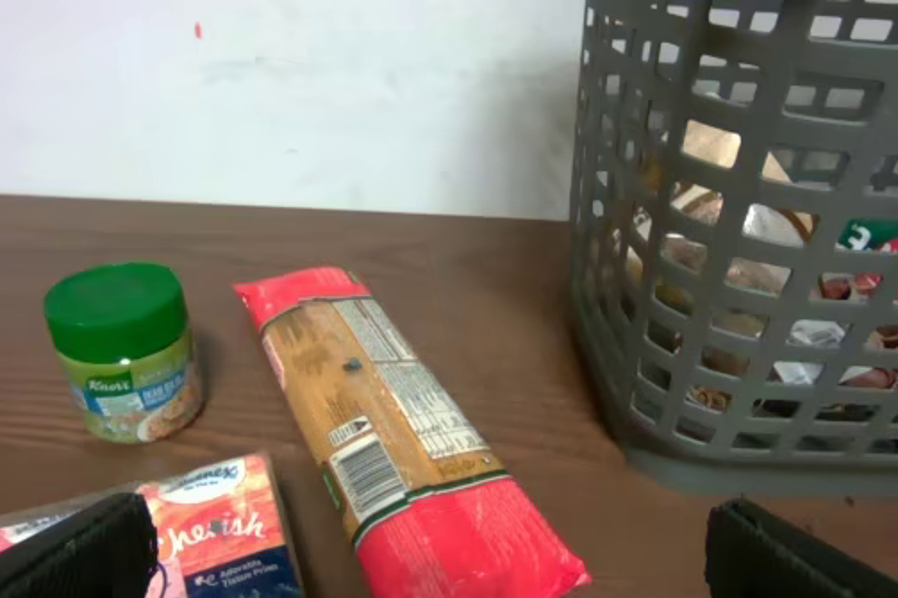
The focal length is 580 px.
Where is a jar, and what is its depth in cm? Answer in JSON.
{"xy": [115, 304], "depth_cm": 29.0}
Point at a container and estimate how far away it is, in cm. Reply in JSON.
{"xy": [709, 411], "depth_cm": 27.6}
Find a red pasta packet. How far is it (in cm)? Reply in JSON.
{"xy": [468, 563], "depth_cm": 23.9}
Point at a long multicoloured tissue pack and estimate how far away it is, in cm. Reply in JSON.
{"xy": [225, 591], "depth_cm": 20.1}
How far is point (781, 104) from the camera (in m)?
0.190
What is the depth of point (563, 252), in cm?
55.4
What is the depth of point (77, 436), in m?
0.326
